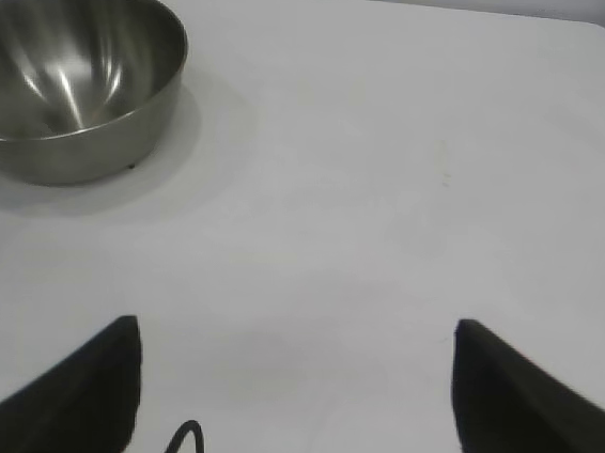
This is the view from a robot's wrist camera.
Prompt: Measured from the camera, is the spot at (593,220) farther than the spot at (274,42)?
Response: nope

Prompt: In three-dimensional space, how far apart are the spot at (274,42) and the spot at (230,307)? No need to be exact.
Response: approximately 309 mm

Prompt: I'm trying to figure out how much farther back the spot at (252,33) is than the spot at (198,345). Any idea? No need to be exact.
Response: approximately 223 mm

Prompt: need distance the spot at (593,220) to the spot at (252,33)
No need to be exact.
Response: approximately 360 mm

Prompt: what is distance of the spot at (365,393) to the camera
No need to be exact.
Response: approximately 322 mm

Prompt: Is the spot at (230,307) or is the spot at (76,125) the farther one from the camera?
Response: the spot at (76,125)

